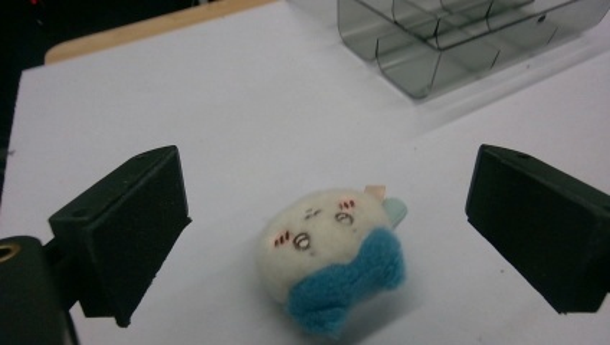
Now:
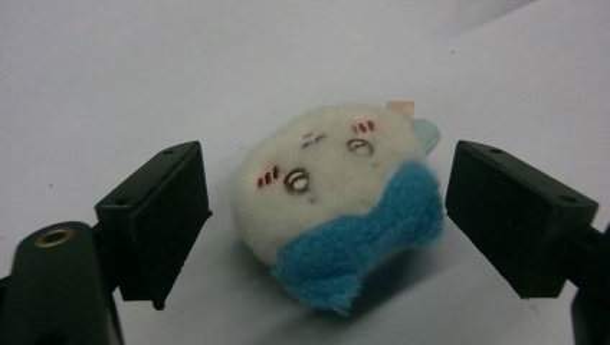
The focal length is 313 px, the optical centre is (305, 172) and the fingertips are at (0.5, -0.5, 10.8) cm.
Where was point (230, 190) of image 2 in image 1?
[255, 248]
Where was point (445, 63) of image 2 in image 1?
[409, 158]
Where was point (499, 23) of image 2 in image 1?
[450, 127]
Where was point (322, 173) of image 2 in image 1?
[319, 236]
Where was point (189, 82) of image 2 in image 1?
[219, 169]
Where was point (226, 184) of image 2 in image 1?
[252, 244]
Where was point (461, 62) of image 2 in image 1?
[422, 156]
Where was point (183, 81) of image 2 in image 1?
[215, 167]
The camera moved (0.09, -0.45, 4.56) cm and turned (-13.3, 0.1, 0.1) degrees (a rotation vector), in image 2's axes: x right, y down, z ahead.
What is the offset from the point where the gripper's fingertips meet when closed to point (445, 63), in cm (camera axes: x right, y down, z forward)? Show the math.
Same point in image 1: (409, 158)
Lens distortion: small
With the camera's turn undone = (409, 158) rotated by (13.3, -0.1, -0.1) degrees = (412, 83)
Parallax in x = 412 - 445 = -33 px
Pixels from centre = 412 - 305 = 107 px
Depth = (focal length * move right - pixels from centre * move ahead) / parallax = (313 * 0.09 - 107 * 4.56) / (-33) = (28.17 - 487.92) / (-33) = -459.75 / (-33) = 13.9 cm
Right of the camera = (x - centre x) * depth / focal length = (445 - 305) * 13.9 / 313 = 6.2 cm
Down from the camera = (y - centre y) * depth / focal length = (63 - 172) * 13.9 / 313 = -4.8 cm
Offset = (right, down, depth) - fingertips = (6.2, -4.8, 13.9) - (0.5, -0.5, 10.8) = (5.7, -4.3, 3.1) cm
Would the fingertips close on that exact spot? no
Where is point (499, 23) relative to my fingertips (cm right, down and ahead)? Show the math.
Same point in image 1: (450, 127)
Lens distortion: small
With the camera's turn undone = (450, 127) rotated by (13.3, -0.1, -0.1) degrees = (458, 49)
Parallax in x = 458 - 499 = -41 px
Pixels from centre = 458 - 305 = 153 px
Depth = (focal length * move right - pixels from centre * move ahead) / parallax = (313 * 0.09 - 153 * 4.56) / (-41) = (28.17 - 697.68) / (-41) = -669.51 / (-41) = 16.3 cm
Right of the camera ~ 10.3 cm
Down from the camera ~ -7.9 cm
Offset = (right, down, depth) - fingertips = (10.3, -7.9, 16.3) - (0.5, -0.5, 10.8) = (9.8, -7.4, 5.5) cm
Would the fingertips close on that exact spot? no
